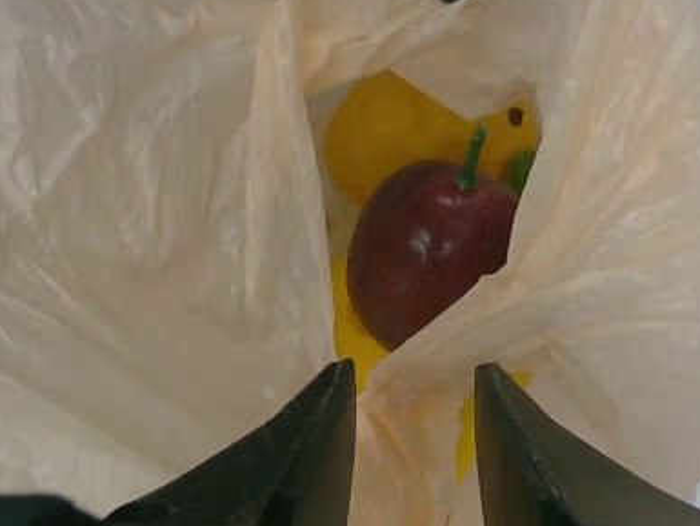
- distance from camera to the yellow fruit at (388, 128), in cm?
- Close to 25.0 centimetres.
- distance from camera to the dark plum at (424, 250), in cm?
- Close to 19.8 centimetres.
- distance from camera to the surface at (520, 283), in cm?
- Close to 13.7 centimetres.
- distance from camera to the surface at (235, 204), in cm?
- Close to 16.6 centimetres.
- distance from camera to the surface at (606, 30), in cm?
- Close to 12.5 centimetres.
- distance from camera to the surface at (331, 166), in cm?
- Close to 26.6 centimetres.
